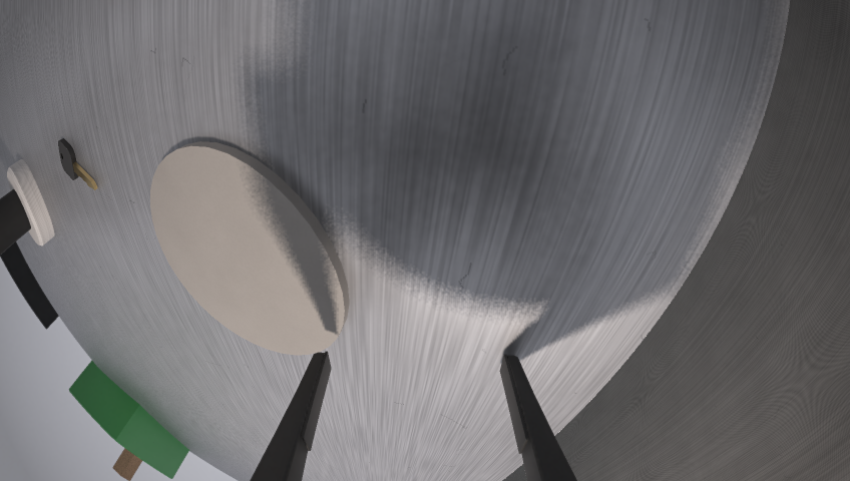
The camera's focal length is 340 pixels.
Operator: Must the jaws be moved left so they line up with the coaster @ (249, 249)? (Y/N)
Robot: Y.
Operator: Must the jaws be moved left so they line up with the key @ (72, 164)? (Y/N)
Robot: Y.
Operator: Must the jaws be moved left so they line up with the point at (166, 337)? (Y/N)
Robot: Y.
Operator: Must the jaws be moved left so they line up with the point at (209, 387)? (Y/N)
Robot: Y.
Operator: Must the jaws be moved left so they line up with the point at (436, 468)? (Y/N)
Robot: N.
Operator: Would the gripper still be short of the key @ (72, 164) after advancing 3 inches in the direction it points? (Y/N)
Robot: N.
